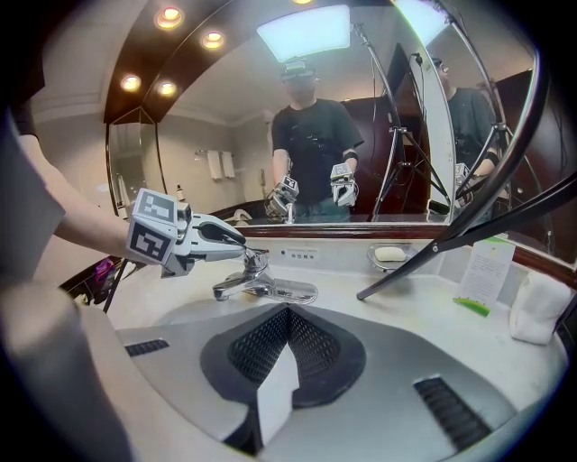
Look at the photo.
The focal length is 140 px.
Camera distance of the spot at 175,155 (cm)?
105.5
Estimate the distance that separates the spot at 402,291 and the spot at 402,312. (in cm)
6.1
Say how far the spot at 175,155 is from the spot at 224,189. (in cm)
71.3
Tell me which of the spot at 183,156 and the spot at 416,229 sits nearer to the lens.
spot at 416,229
